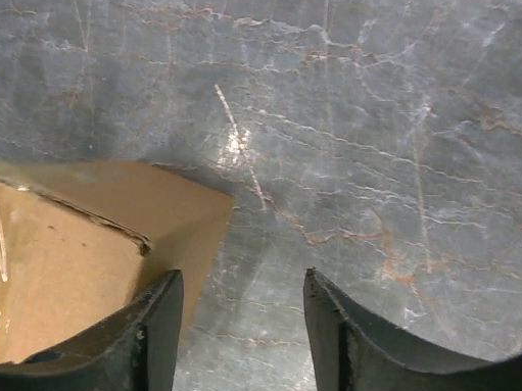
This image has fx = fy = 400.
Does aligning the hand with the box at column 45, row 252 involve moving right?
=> No
